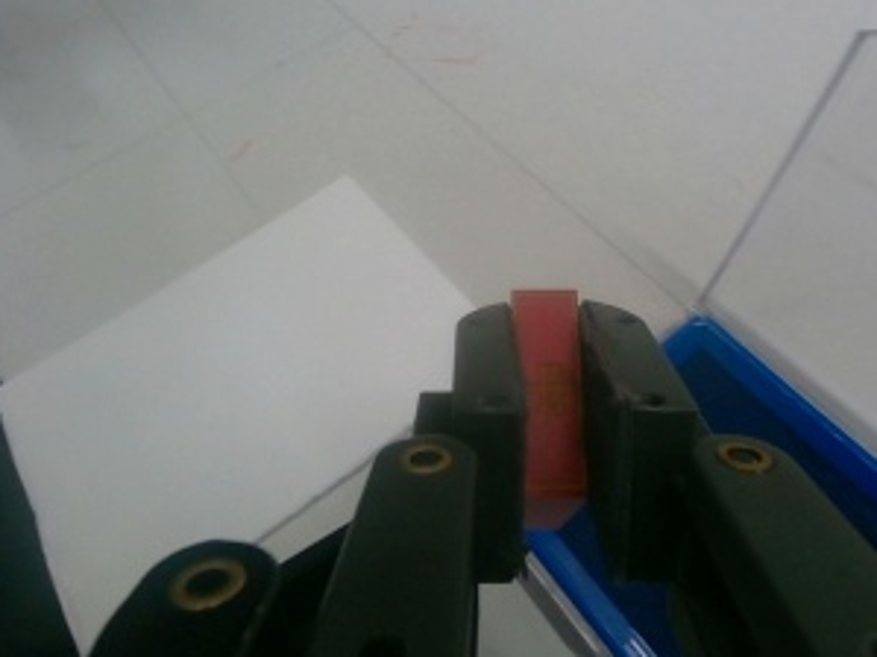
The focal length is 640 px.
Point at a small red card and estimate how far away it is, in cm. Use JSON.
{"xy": [549, 397], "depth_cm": 9.6}
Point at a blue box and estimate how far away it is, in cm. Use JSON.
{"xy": [808, 441], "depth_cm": 16.4}
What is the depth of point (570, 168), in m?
0.245
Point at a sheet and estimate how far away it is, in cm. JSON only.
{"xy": [221, 412], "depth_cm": 20.6}
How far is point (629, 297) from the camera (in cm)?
21.2
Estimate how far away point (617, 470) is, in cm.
7.7
